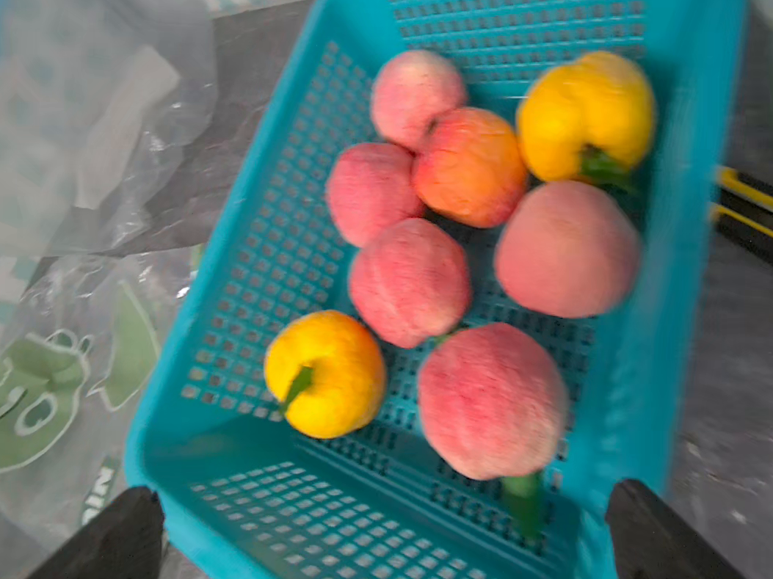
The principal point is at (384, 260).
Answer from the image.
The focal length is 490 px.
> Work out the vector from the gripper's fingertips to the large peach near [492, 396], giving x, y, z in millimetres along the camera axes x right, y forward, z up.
(51, 135, -15)
